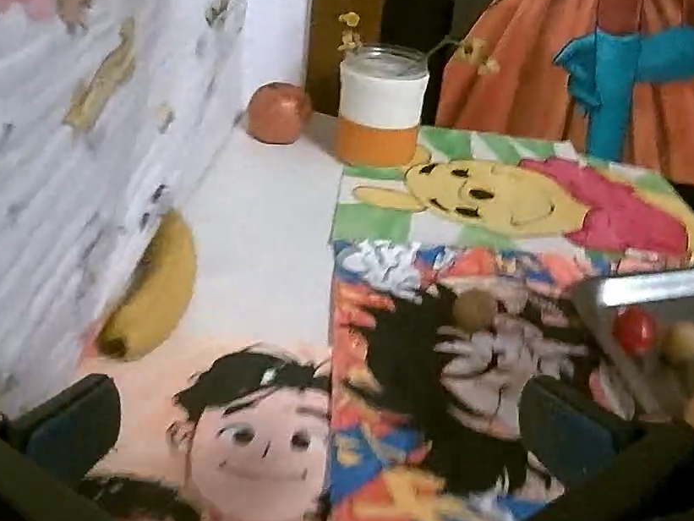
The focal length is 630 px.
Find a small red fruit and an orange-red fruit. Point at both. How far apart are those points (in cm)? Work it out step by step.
Small red fruit: at (633, 328), depth ≈ 36.5 cm
Orange-red fruit: at (281, 112), depth ≈ 60.5 cm
Difference across the image ≈ 29.7 cm
Depth difference = 60.5 − 36.5 = 24.0 cm
Straight-line distance = √(difference across the image² + depth difference²) = √(29.7² + 24.0²) = 38.2 cm
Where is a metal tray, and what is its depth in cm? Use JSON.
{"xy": [678, 283], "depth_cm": 42.8}
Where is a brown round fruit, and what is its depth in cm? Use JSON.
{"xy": [477, 311], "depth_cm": 37.2}
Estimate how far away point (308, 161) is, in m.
0.599
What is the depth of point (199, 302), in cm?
38.6
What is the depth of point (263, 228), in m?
0.474
